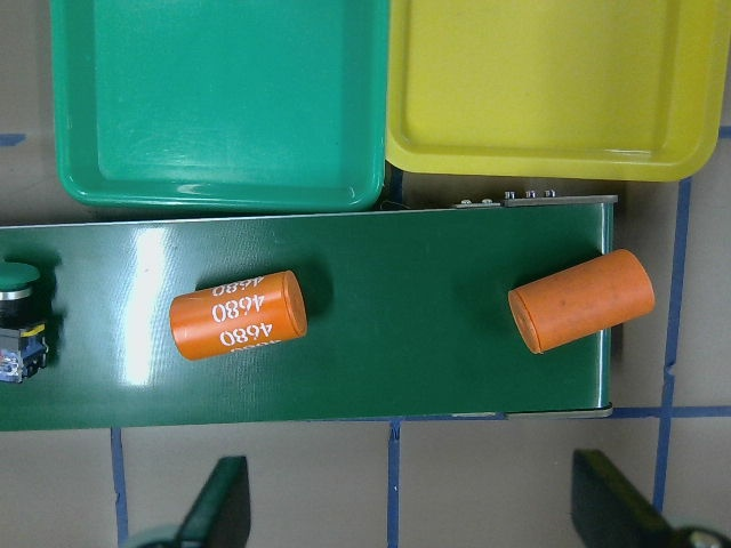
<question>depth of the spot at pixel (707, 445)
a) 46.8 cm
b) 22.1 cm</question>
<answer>a</answer>
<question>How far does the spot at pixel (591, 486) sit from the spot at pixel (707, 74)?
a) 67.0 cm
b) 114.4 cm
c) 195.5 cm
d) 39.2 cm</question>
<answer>d</answer>
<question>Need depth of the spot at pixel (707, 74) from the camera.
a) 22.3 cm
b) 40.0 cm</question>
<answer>b</answer>
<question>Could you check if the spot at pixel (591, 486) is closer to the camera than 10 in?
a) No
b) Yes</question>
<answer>b</answer>
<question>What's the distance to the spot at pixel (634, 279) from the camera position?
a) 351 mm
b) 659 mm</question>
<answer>a</answer>
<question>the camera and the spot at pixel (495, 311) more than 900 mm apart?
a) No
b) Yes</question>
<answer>a</answer>
